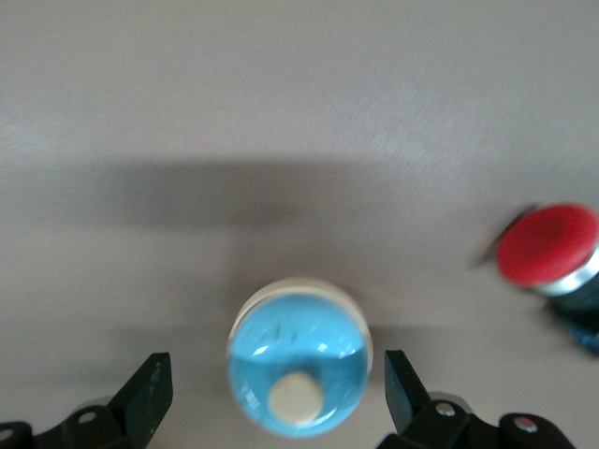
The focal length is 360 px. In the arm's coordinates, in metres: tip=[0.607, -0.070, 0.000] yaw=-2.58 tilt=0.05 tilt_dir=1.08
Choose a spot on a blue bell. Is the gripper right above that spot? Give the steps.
Blue bell: at (298, 364)
Spot straight below the gripper: (277, 357)
Error right in the image: about 0.011 m
Error up in the image: about 0.013 m
Image right, in the arm's axes = (cos(yaw), sin(yaw)) = (cos(-2.58), sin(-2.58)) = (-0.846, -0.533)
Image up, in the arm's axes = (-sin(yaw), cos(yaw)) = (0.533, -0.846)
Move = error right * image right + error up * image up = 0.011 * (-0.846, -0.533) + 0.013 * (0.533, -0.846) = (-0.002, -0.017) m
Target = tip + move = (0.607, -0.070) + (-0.002, -0.017) = (0.605, -0.087) m
Distance to move = sqrt((-0.002)^2 + (-0.017)^2) = 0.017 m
Lined up (within 0.02 m)? 0.017 < 0.02, so yes
